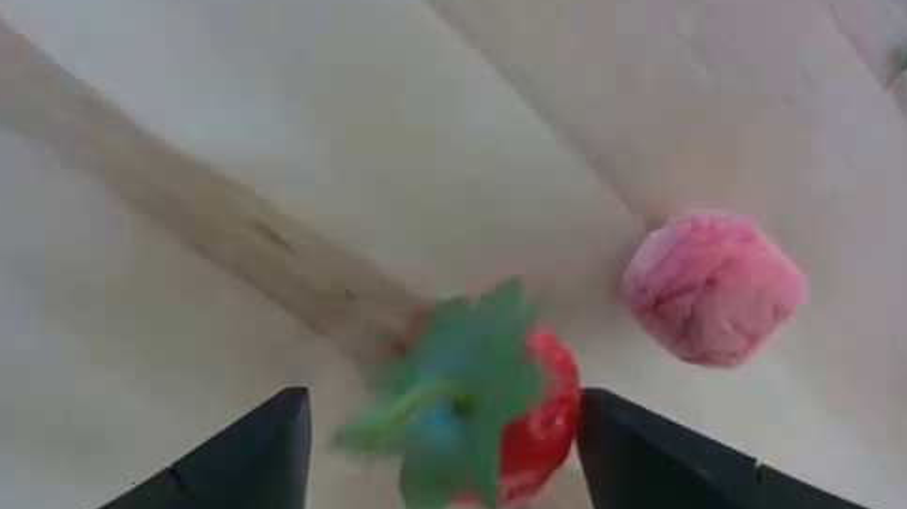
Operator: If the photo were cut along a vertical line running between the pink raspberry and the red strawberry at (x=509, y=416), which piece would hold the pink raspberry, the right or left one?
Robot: right
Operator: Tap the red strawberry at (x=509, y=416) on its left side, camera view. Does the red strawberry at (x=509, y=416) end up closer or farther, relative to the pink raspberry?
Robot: closer
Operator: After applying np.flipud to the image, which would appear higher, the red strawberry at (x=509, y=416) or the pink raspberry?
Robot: the red strawberry
